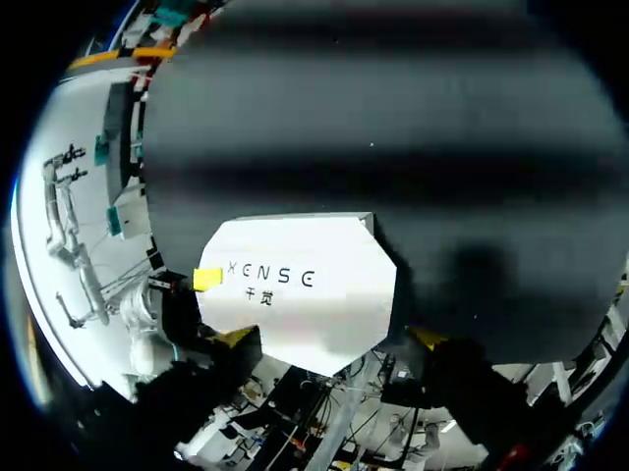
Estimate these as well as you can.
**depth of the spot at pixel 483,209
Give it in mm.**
Around 162 mm.

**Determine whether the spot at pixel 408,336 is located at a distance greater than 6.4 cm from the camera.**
Yes.

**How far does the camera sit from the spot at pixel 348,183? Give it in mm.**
Around 213 mm.

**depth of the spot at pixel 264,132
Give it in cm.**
Around 22.8 cm.

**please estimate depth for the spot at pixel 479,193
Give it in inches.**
Around 6.2 in.

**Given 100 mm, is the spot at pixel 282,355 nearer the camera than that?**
No.

